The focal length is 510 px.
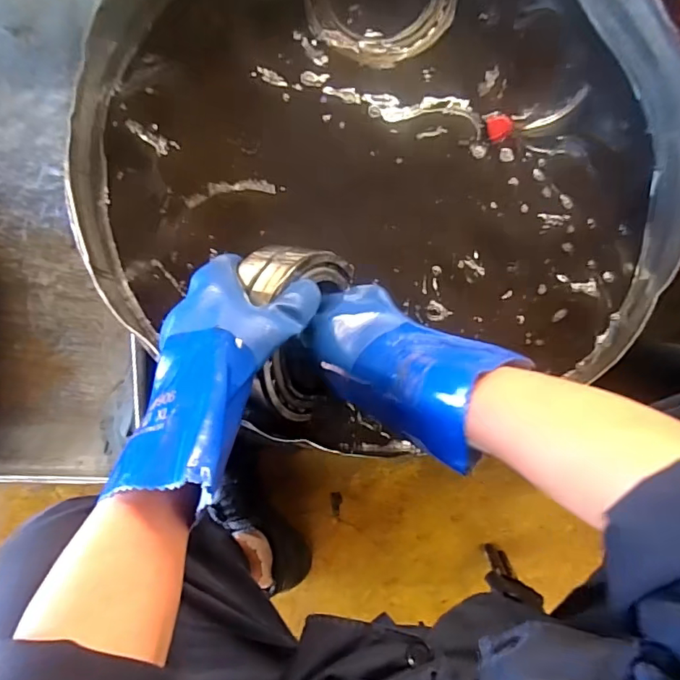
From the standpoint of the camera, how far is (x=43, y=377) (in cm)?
70.6

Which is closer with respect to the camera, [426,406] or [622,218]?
[426,406]

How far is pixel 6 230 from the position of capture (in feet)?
2.34

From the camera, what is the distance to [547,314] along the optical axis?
1.647 ft

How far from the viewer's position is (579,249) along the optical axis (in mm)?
515

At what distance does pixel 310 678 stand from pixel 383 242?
0.39 meters

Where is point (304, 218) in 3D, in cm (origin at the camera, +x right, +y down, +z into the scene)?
(-3.6, -12.4, 52.5)

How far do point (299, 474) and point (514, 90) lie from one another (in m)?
0.60

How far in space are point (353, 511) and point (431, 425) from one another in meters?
0.47

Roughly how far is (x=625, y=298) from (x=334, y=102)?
35.4 cm

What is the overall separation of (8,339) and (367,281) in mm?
517

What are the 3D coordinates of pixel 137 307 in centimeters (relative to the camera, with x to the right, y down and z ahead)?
(-20.3, -3.2, 51.8)

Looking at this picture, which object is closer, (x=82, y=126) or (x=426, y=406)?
(x=426, y=406)

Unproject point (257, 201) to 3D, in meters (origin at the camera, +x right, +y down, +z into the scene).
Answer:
(-0.083, -0.141, 0.529)

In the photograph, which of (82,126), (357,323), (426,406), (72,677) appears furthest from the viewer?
(82,126)

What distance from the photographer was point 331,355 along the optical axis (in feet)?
1.41

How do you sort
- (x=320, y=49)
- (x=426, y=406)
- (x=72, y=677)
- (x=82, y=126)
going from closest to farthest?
(x=72, y=677), (x=426, y=406), (x=82, y=126), (x=320, y=49)

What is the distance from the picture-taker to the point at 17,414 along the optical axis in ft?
2.28

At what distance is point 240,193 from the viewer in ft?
1.74

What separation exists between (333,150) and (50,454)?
539mm

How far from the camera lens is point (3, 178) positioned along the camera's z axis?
0.72m

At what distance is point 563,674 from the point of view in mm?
224
